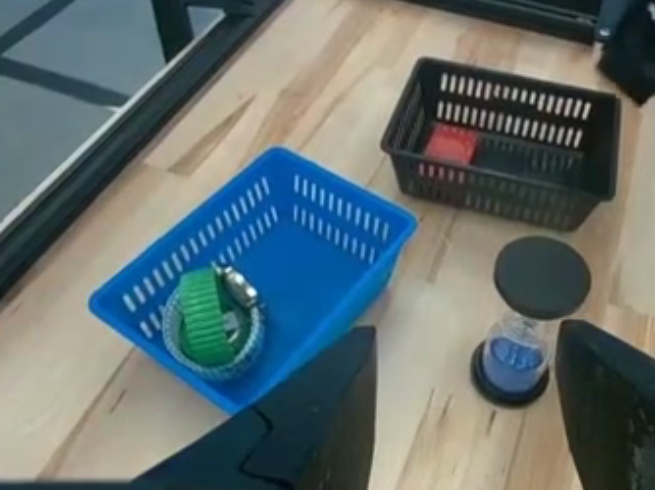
pointing line of jaws within 4cm of the black round cap near [540, 267]
Write 1 for yes and 0 for no.
0
Could you tell me how far to the left or right the blue basket near [291, 224] is from the fingers?
left by 9.6cm
Is the gripper pointing at the black basket near [532, 126] tightly enough, meaning within 4cm? Write 1 for yes and 0 for no.
0
In this picture, how far from the camera is the black basket near [532, 126]?
49.6cm
How far to go forward till I'm level with the black round cap near [540, 267]?
18.5cm
